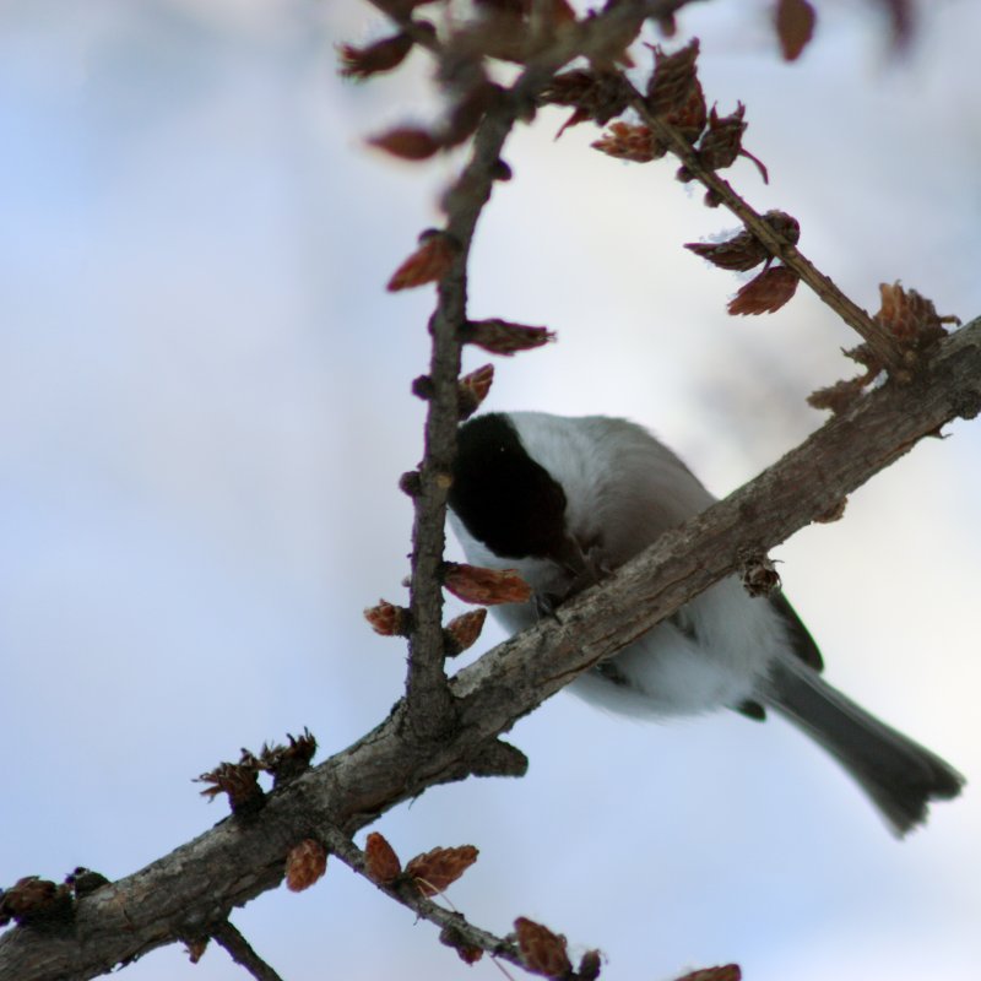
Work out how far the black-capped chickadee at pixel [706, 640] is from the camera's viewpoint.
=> approx. 33.8cm
